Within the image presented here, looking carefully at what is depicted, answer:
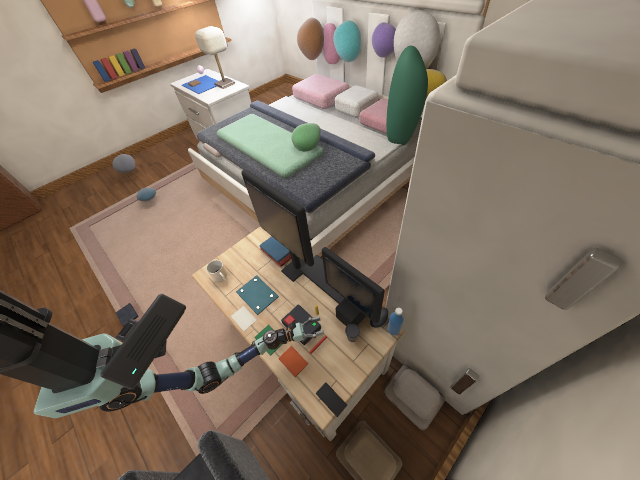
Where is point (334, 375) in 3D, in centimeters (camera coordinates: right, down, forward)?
(7.0, 65.6, 139.6)

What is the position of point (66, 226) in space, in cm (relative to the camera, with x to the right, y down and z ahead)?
(-293.7, -15.6, 334.2)

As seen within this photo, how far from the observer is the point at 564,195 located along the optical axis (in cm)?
67.4

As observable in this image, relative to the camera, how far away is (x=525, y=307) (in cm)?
95.4

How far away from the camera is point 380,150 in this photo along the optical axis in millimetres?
2789

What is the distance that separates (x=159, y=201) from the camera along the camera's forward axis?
3.46 metres

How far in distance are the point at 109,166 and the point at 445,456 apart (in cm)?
498.4

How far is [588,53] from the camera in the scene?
565 millimetres

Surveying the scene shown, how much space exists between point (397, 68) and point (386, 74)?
41.90 inches

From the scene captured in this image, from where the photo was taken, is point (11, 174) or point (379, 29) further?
point (11, 174)

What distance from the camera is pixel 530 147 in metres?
0.67

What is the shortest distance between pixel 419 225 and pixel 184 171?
3.57 m

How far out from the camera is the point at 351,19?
323.2cm

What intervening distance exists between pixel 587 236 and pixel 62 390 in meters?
1.38

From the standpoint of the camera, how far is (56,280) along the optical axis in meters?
2.84

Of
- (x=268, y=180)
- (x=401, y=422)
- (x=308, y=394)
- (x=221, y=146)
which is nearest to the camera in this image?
(x=308, y=394)

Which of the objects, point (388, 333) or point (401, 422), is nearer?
point (388, 333)

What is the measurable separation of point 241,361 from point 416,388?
3.815ft

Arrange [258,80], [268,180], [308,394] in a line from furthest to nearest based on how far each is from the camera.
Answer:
[258,80] → [268,180] → [308,394]

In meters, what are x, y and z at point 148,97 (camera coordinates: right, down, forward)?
(-2.407, -2.000, 4.048)

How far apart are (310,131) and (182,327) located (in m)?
1.99

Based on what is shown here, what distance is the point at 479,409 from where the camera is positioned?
1763 mm

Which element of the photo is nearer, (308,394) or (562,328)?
(562,328)
